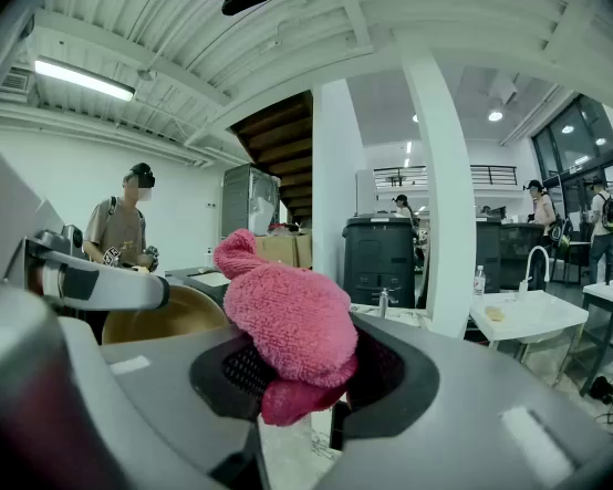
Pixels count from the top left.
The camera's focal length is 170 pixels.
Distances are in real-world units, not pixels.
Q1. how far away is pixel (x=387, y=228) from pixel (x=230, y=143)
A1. 2.68 meters

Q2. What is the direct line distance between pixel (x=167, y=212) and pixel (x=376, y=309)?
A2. 3.36 meters

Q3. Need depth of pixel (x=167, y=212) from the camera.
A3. 2.46 meters

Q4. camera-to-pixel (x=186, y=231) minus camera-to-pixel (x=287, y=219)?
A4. -0.77 meters

